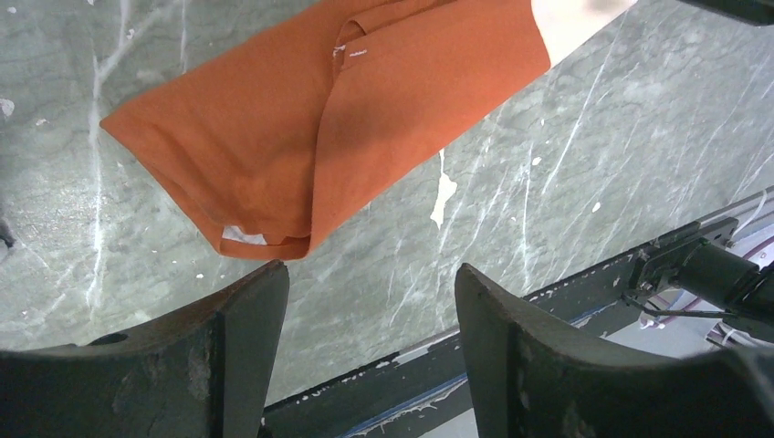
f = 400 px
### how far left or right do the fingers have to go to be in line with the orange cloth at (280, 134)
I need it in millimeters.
44 millimeters to the left

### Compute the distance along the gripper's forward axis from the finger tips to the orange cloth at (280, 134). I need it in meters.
Approximately 0.066 meters

